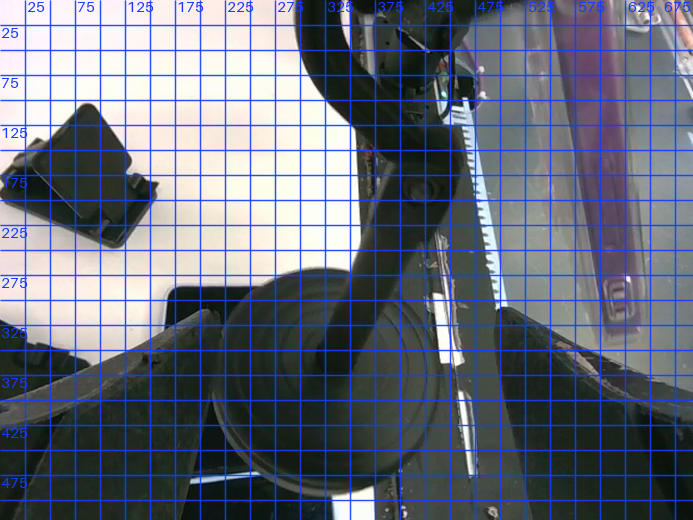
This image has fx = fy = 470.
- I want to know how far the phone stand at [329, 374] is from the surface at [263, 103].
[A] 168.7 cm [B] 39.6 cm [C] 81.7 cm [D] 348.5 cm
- B
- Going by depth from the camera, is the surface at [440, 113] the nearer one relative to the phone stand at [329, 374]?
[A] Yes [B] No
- B
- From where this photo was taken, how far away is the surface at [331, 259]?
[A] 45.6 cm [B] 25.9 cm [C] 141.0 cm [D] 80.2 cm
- A
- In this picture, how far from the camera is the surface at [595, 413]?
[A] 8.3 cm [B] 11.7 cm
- A
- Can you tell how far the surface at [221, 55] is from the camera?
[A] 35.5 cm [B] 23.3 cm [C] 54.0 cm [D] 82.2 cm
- C
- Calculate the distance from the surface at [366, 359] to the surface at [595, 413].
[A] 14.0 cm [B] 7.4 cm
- A
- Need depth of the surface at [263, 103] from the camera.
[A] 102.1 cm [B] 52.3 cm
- B
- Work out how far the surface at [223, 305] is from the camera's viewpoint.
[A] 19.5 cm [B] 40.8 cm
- B
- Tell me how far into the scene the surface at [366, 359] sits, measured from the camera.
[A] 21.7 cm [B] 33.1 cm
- A
